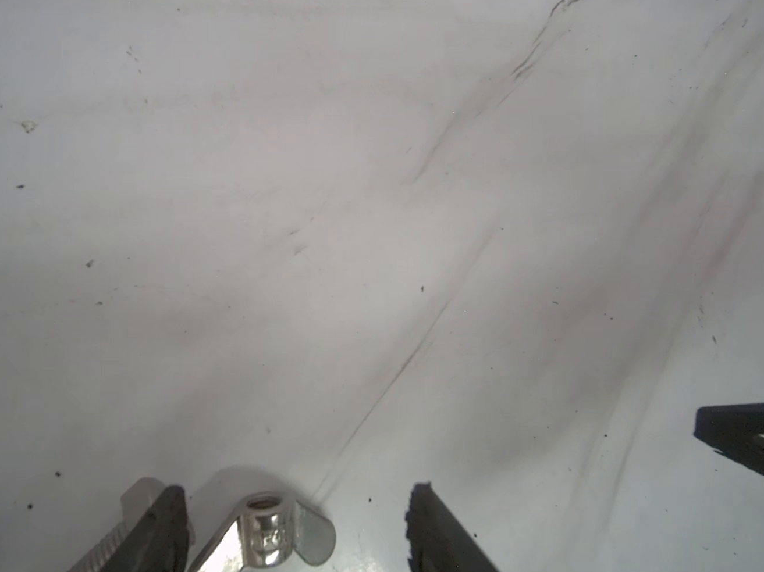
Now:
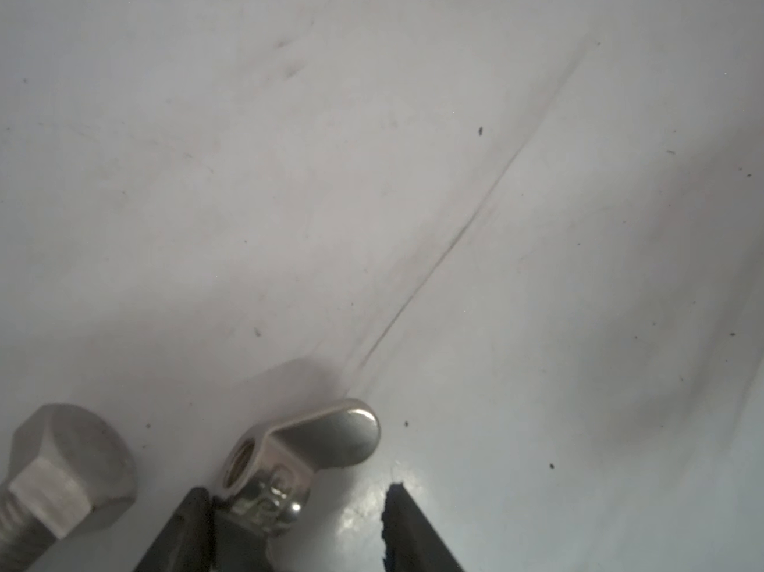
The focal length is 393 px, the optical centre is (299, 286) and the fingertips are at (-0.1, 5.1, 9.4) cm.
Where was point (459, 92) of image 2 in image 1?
[408, 262]
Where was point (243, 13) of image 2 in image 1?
[268, 212]
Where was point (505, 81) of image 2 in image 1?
[439, 254]
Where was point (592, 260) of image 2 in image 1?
[501, 379]
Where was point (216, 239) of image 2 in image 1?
[243, 363]
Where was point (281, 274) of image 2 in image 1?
[286, 388]
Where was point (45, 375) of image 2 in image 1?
[125, 459]
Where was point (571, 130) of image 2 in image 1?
[485, 287]
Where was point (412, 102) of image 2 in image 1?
[376, 269]
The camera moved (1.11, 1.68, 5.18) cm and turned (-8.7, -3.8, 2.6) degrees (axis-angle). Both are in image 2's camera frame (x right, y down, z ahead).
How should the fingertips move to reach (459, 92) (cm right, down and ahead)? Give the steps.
Same point in image 1: (408, 262)
Lens distortion: small, but non-square pixels can throw off triangulation
Depth by eye ≈ 12.2 cm
Right of the camera ≈ 5.0 cm
Down from the camera ≈ -5.7 cm
Offset = (right, down, depth) - fingertips = (5.0, -5.7, 12.2) - (-0.1, 5.1, 9.4) = (5.1, -10.8, 2.8) cm
Between the fingers? no
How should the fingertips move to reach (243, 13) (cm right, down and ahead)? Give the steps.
Same point in image 1: (268, 212)
Lens distortion: small
Corrected for the turn = (268, 212) rotated by (8.7, 3.8, -2.6) degrees = (289, 149)
Parallax in y = 149 - 13 = 136 px
Pixels from centre = 149 - 286 = -137 px
Depth = (focal length * move down - pixels from centre * move ahead) / parallax = (393 * 1.68 - (-137) * 5.18) / 136 = (660.24 - (-709.66)) / 136 = 1369.9 / 136 = 10.1 cm
Right of the camera ≈ -1.4 cm
Down from the camera ≈ -6.6 cm
Offset = (right, down, depth) - fingertips = (-1.4, -6.6, 10.1) - (-0.1, 5.1, 9.4) = (-1.3, -11.7, 0.7) cm
Between the fingers? no
